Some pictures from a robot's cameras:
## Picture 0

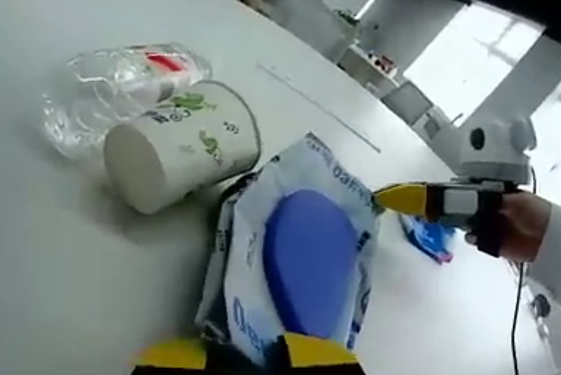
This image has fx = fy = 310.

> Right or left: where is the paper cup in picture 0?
Left.
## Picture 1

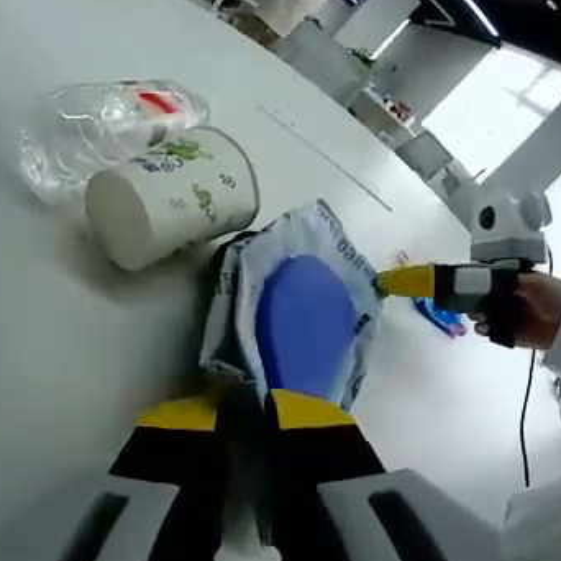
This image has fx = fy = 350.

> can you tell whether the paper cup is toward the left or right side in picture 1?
Left.
